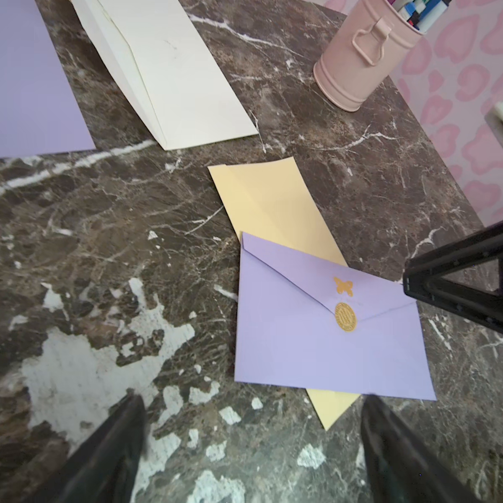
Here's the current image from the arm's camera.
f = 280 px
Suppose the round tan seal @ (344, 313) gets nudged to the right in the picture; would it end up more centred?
no
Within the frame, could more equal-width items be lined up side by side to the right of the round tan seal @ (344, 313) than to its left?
no
